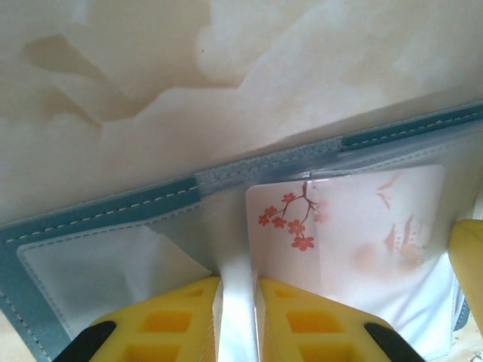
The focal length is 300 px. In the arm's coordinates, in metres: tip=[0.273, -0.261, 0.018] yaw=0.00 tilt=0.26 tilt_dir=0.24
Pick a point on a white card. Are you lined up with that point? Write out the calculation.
White card: at (355, 219)
Where the gripper would land: (238, 289)
Offset right in the image ~ 0.034 m
Offset up in the image ~ 0.025 m
Image right, in the arm's axes = (cos(yaw), sin(yaw)) = (cos(0.00), sin(0.00)) = (1.000, 0.000)
Image up, in the arm's axes = (-sin(yaw), cos(yaw)) = (0.000, 1.000)
Move = offset right * image right + offset up * image up = 0.034 * (1.000, 0.000) + 0.025 * (0.000, 1.000) = (0.034, 0.025) m
Goal = tip + move = (0.273, -0.261) + (0.034, 0.025) = (0.307, -0.236) m
Length of the move = sqrt(0.034**2 + 0.025**2) = 0.042 m
Lined up (within 0.02 m)? 0.042 >= 0.02, so no
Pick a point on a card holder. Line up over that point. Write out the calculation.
Card holder: at (113, 215)
Where the gripper would land: (238, 289)
Offset right in the image ~ -0.034 m
Offset up in the image ~ 0.029 m
Image right, in the arm's axes = (cos(yaw), sin(yaw)) = (cos(0.00), sin(0.00)) = (1.000, 0.000)
Image up, in the arm's axes = (-sin(yaw), cos(yaw)) = (0.000, 1.000)
Move = offset right * image right + offset up * image up = -0.034 * (1.000, 0.000) + 0.029 * (0.000, 1.000) = (-0.034, 0.029) m
Goal = tip + move = (0.273, -0.261) + (-0.034, 0.029) = (0.239, -0.232) m
Length of the move = sqrt((-0.034)**2 + 0.029**2) = 0.045 m
Lined up before moving (within 0.02 m)? 0.045 >= 0.02, so no
